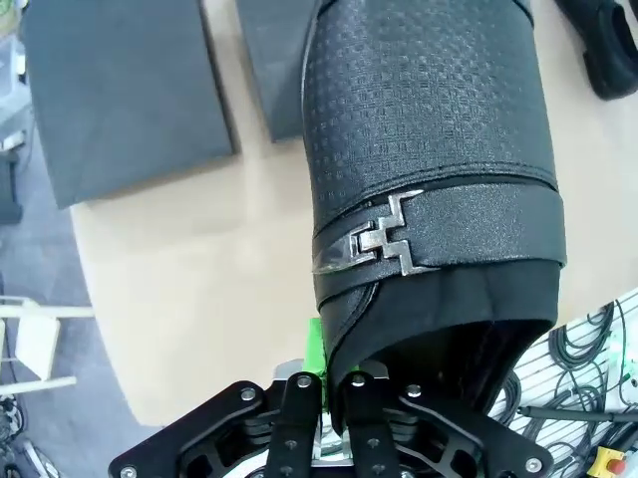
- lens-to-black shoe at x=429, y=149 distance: 95 millimetres.
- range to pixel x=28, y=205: 1255 millimetres.
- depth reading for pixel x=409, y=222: 93 millimetres.
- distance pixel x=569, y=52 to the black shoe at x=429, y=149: 513 millimetres.
